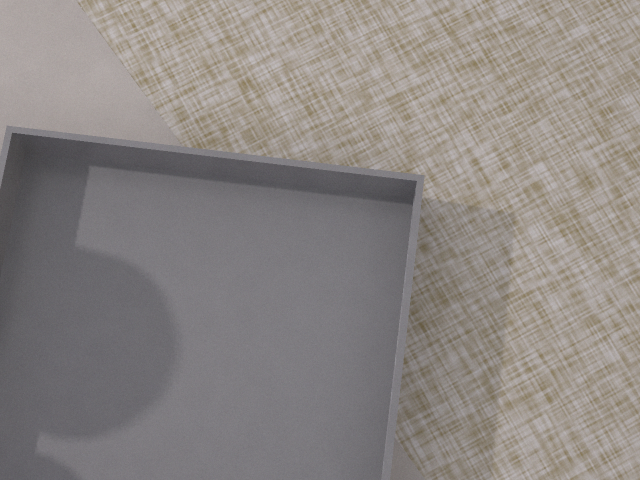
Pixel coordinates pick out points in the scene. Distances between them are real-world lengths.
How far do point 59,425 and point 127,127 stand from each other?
0.449 ft

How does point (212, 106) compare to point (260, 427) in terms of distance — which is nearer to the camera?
point (260, 427)

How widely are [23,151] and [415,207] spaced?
176 mm

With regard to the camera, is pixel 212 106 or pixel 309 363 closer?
pixel 309 363

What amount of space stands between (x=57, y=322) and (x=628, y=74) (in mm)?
278

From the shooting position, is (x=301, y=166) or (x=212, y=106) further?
(x=212, y=106)

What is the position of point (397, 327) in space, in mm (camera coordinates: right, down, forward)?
(33, 37, 548)

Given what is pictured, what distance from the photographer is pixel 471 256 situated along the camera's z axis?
56.0cm

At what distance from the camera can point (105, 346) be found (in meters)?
0.547

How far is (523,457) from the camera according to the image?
53.5cm

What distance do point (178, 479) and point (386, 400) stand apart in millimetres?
93

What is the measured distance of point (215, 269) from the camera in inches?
21.90

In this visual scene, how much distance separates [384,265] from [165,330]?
9.8cm

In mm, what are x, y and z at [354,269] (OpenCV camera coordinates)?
(15, 13, 555)

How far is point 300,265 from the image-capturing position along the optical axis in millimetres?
556

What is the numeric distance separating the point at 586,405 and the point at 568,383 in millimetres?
12

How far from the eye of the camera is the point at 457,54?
1.926 ft

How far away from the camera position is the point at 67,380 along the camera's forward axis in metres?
0.543

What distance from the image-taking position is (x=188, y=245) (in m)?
0.559

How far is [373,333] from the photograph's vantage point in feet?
1.796

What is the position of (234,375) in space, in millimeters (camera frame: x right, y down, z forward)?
(-36, 57, 543)
